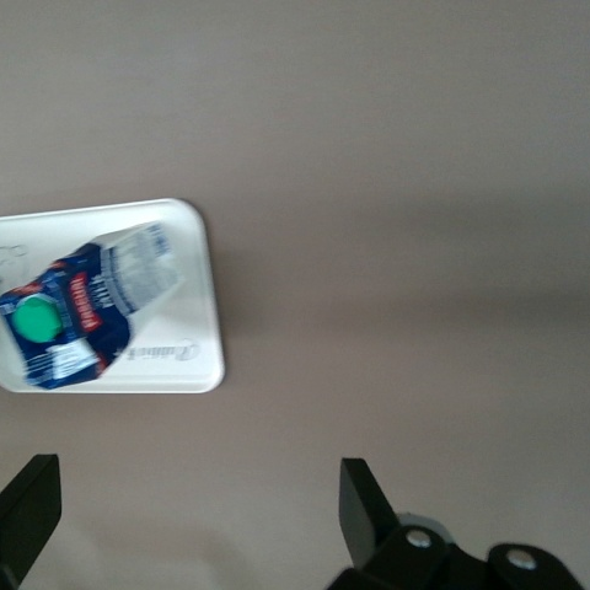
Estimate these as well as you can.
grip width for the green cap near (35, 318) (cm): 3.6
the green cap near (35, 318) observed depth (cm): 35.0
